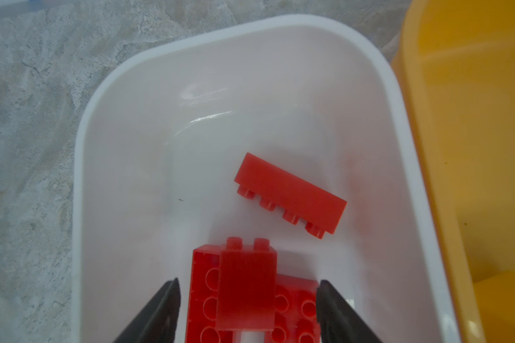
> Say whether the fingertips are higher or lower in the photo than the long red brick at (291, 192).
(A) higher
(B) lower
B
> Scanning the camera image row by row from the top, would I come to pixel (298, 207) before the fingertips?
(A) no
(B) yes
B
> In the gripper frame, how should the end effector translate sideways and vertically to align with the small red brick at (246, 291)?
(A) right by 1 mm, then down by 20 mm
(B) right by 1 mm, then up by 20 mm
A
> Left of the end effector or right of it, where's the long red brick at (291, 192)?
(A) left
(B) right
B
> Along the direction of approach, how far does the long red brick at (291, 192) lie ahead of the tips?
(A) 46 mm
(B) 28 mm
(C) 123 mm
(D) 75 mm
A
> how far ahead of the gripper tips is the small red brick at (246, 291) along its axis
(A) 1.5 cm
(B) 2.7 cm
A
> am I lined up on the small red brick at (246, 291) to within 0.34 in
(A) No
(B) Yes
A
